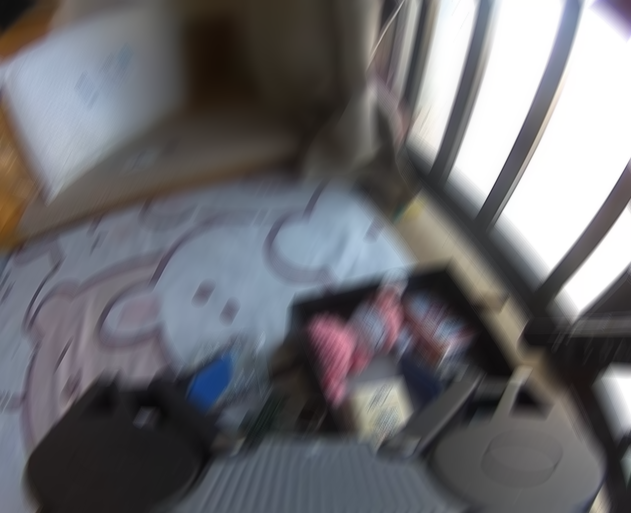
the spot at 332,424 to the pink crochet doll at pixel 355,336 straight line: 9 cm
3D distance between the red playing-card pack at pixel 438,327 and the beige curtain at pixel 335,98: 42 cm
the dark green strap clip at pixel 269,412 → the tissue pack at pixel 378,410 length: 10 cm
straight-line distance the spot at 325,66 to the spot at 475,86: 25 cm
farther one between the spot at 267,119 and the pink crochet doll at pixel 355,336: The spot at 267,119
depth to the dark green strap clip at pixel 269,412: 24 cm
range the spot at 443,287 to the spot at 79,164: 64 cm
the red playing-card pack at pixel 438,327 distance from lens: 30 cm
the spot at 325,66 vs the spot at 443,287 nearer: The spot at 443,287
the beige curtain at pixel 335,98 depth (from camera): 45 cm
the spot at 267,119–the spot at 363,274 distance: 37 cm
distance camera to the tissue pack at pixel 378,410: 25 cm
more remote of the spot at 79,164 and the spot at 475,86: The spot at 79,164
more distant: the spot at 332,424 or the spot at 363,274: The spot at 363,274
